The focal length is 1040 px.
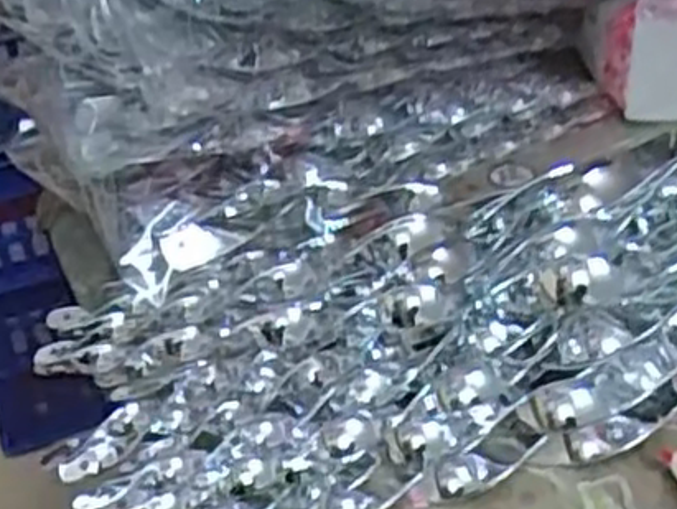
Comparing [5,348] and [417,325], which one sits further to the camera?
[5,348]

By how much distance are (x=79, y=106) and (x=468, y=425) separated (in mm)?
265

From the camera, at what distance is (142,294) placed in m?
0.50

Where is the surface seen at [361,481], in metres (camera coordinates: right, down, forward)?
(0.009, 0.086, 0.395)

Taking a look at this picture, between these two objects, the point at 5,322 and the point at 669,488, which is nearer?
the point at 669,488

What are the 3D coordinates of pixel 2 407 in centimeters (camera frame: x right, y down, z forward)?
(-44.8, 20.4, 140.7)

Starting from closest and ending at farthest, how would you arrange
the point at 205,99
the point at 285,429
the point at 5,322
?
the point at 285,429 < the point at 205,99 < the point at 5,322

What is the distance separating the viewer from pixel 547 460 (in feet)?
1.32

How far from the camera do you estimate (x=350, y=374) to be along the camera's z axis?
1.355ft

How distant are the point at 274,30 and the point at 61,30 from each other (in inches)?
4.27

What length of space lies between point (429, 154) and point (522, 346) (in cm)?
21.4

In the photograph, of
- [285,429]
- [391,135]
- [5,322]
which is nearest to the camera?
[285,429]

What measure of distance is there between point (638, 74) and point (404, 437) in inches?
12.99

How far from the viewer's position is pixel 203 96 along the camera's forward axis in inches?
20.46

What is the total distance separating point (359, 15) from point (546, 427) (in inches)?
10.42

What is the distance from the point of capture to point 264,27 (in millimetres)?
531

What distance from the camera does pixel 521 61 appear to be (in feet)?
2.19

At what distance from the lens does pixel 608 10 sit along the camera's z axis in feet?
2.12

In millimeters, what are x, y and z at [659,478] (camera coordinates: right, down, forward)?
(125, 87, 404)

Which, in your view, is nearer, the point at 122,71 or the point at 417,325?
the point at 417,325

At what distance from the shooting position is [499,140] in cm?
61.4

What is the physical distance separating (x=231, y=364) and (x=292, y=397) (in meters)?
0.03

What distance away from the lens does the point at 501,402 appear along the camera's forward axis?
1.303 ft
